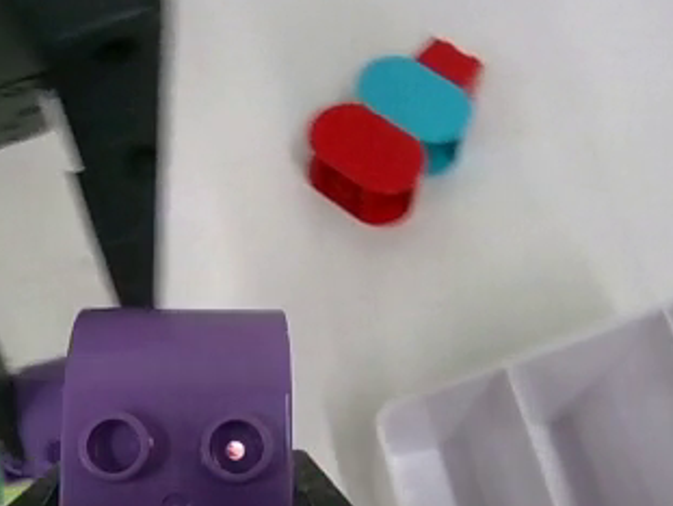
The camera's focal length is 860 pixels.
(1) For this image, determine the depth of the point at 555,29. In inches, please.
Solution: ~20.2 in.
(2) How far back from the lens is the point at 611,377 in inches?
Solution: ~13.7 in.
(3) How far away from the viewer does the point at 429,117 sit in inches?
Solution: ~17.5 in.
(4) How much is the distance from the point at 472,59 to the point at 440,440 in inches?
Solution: ~7.9 in.
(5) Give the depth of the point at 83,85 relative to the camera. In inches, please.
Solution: ~5.7 in.
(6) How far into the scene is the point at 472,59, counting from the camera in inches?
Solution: ~18.3 in.
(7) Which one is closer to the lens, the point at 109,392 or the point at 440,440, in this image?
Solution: The point at 109,392.
